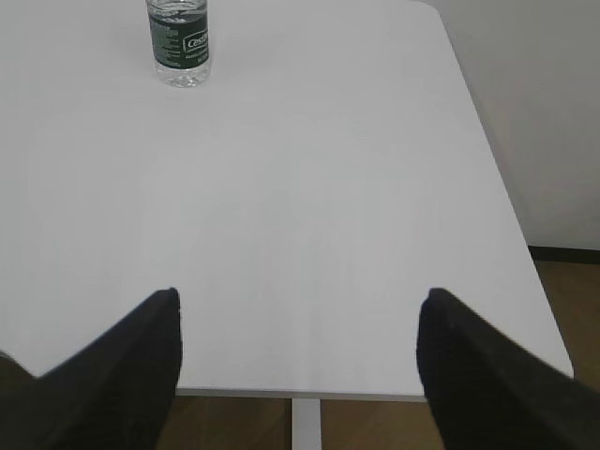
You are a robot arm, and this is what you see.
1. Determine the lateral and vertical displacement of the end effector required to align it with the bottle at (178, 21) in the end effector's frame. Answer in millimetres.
109 millimeters to the left; 52 millimeters up
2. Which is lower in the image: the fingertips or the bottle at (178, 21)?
the fingertips
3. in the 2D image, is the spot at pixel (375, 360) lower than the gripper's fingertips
yes
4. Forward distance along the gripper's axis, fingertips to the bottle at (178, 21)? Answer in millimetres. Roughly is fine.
394 millimeters
